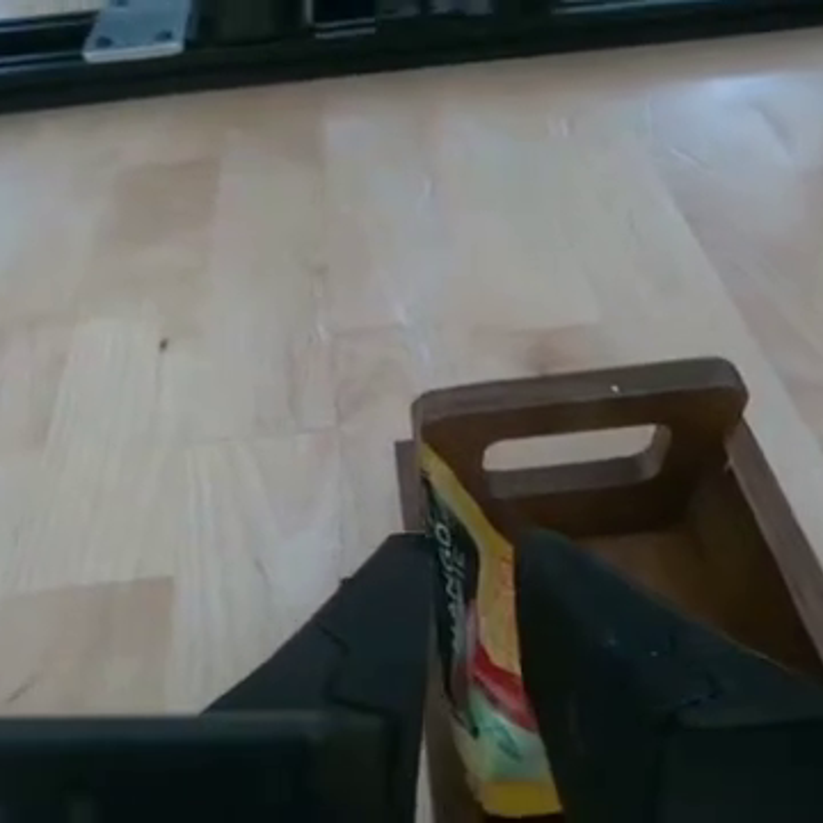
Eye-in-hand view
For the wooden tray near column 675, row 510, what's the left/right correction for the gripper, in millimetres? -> From here, 59 millimetres right.
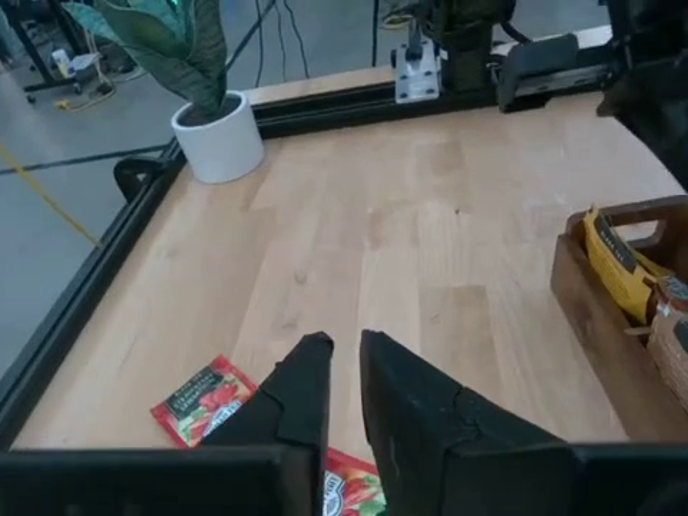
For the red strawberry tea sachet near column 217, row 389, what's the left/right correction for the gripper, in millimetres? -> From here, 67 millimetres left.
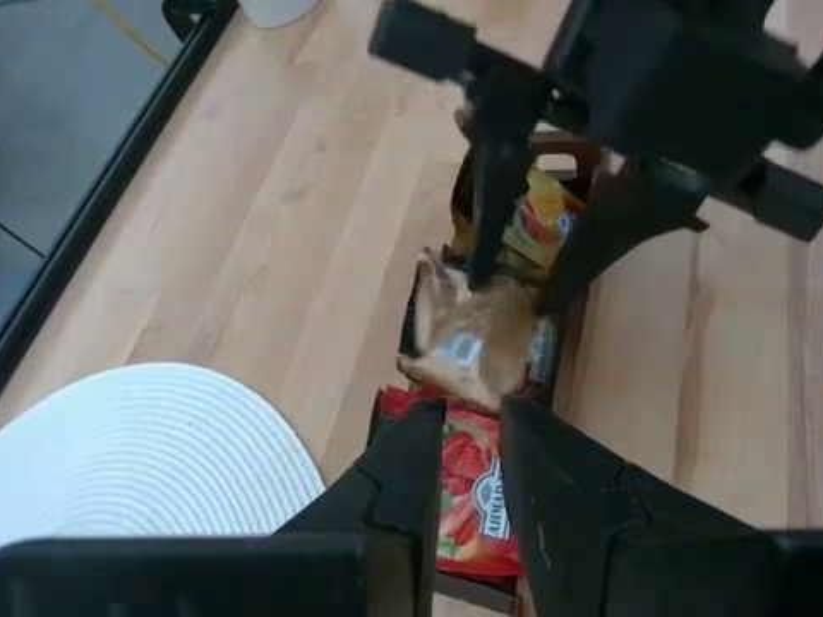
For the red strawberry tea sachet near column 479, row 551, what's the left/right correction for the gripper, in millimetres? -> From here, 16 millimetres right.
